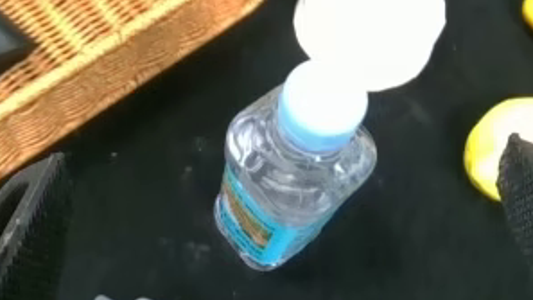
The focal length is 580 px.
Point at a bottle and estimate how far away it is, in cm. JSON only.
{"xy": [298, 142], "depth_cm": 21.8}
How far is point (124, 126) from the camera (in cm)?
37.5
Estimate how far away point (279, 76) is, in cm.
39.8
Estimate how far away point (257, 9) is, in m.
0.41
